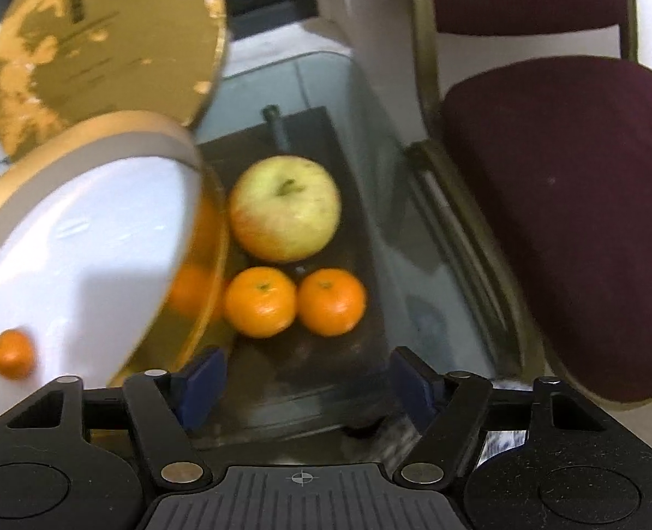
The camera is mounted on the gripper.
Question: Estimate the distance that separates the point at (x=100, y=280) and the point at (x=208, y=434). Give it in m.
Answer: Roughly 0.173 m.

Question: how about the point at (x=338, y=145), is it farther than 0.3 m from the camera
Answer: Yep.

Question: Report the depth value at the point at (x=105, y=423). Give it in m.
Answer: Roughly 0.076 m.

